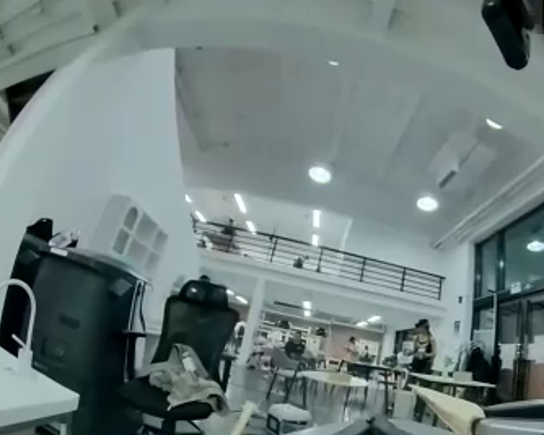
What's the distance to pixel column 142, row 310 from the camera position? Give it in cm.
around 158.9 cm
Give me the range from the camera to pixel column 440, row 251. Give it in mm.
around 6627 mm
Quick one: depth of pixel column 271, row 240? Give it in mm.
around 7797 mm
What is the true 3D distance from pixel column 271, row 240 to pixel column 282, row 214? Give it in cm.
around 96.5 cm
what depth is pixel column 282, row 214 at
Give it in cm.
around 821.8 cm
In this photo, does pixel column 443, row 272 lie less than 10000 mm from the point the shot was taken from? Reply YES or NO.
YES
